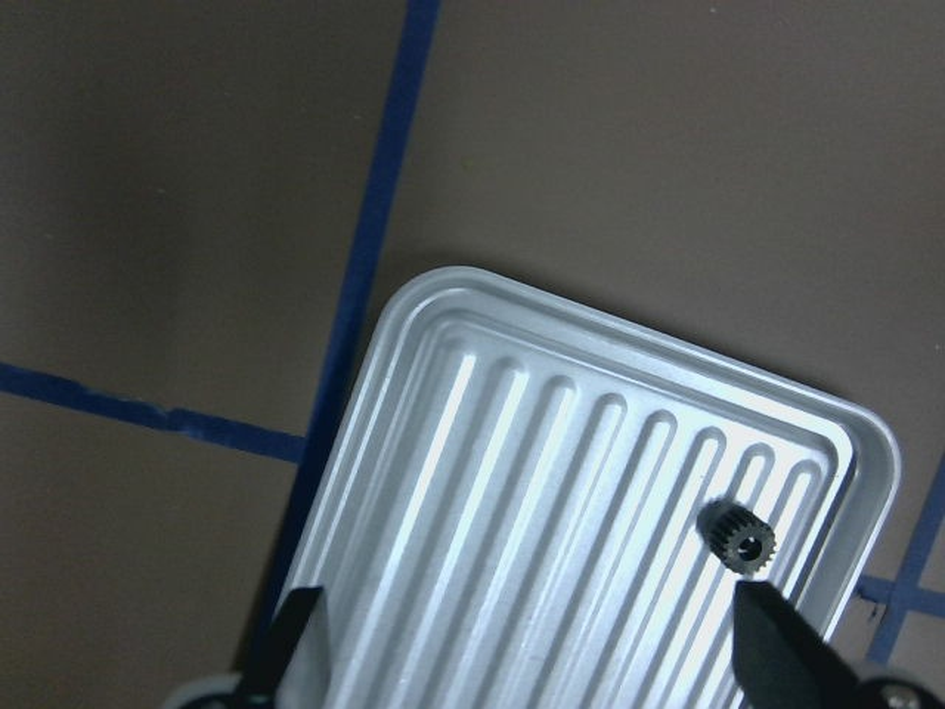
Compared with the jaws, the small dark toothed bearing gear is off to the right.
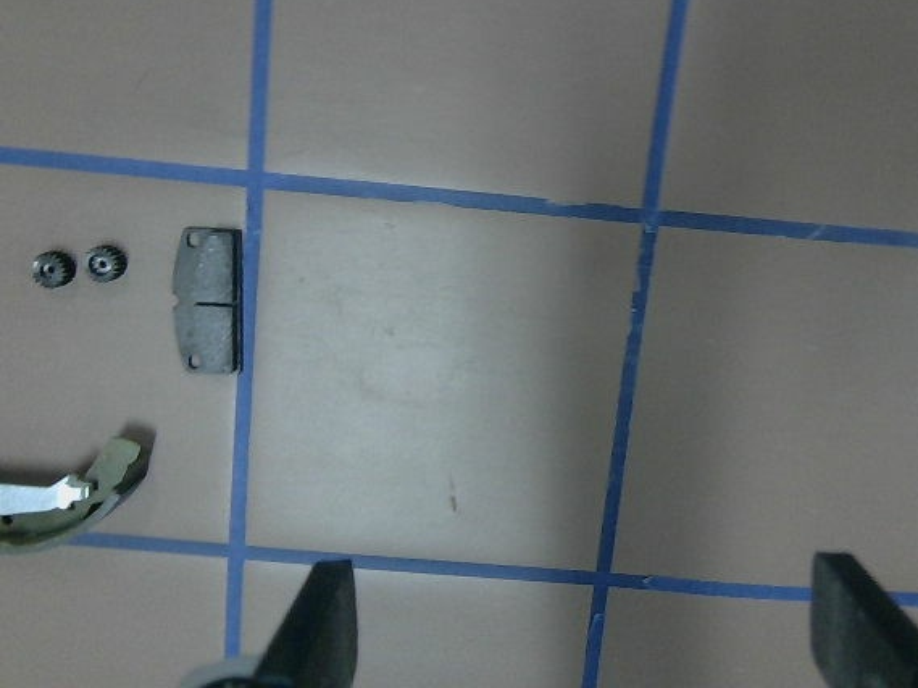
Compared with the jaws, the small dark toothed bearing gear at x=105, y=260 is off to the left.
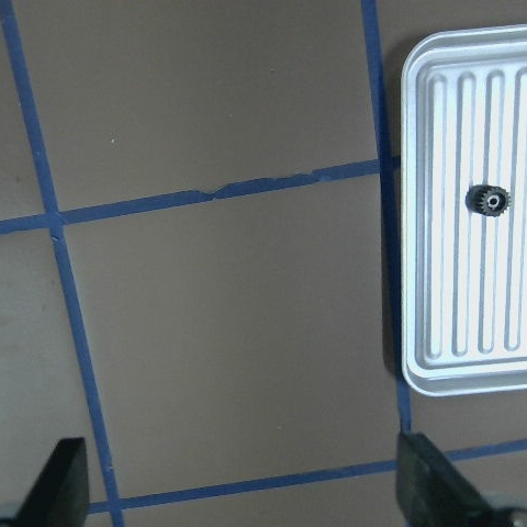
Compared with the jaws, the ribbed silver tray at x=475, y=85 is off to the right.
